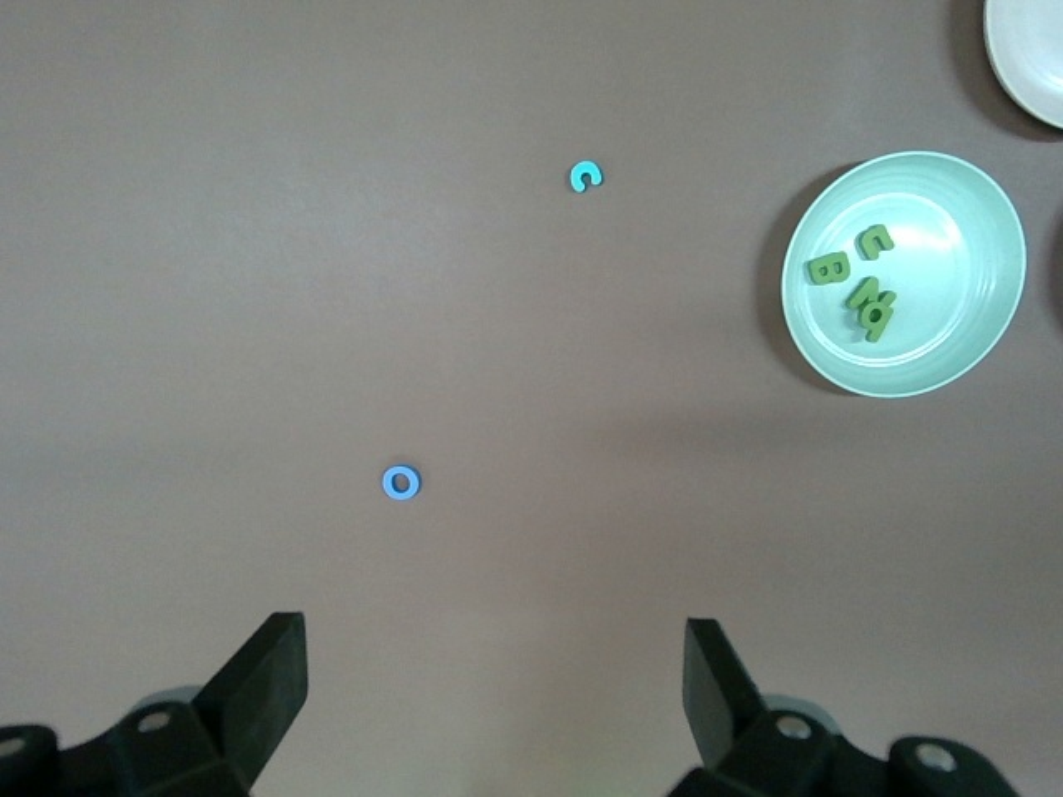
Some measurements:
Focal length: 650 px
Q: For my lab report, what is the width of the green plate?
Options: 119 millimetres | 197 millimetres | 326 millimetres | 540 millimetres
A: 197 millimetres
